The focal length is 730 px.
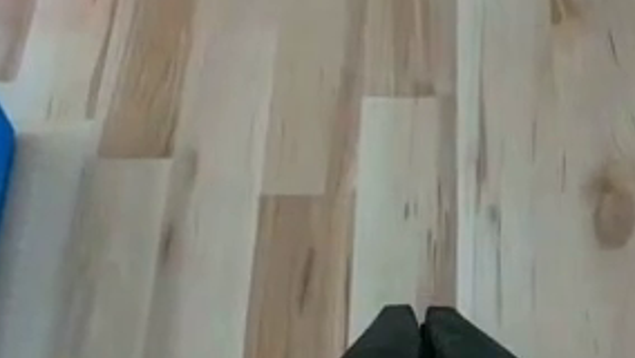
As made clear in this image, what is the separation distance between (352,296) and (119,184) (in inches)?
4.89

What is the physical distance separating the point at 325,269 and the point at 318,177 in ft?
0.143

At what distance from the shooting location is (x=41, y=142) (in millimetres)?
363

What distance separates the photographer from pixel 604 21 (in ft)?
1.105

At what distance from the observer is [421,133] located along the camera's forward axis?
12.95 inches

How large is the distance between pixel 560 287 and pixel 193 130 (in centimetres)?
18.2

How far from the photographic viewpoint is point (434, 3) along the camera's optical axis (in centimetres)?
35.7

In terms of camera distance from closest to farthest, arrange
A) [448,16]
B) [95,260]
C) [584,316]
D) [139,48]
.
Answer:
1. [584,316]
2. [95,260]
3. [448,16]
4. [139,48]

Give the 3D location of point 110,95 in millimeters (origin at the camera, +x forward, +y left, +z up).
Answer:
(368, 102, 41)

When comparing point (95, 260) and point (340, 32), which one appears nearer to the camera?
point (95, 260)

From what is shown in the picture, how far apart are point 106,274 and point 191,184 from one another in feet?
0.181

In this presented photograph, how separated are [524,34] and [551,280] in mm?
120

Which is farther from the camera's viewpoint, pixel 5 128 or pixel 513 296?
pixel 5 128

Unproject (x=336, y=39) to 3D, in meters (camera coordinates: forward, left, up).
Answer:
(0.359, -0.010, 0.068)

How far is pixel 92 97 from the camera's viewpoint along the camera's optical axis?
369 millimetres

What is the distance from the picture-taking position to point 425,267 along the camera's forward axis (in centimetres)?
30.3

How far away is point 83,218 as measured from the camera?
341 millimetres

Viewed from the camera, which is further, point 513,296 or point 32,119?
point 32,119

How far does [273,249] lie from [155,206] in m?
0.061

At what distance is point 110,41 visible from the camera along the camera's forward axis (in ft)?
1.253

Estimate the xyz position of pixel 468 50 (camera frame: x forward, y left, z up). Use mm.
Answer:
(343, -72, 60)

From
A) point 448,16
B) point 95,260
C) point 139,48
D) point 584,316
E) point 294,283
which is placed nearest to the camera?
point 584,316

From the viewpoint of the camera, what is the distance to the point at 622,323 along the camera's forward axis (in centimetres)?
27.9
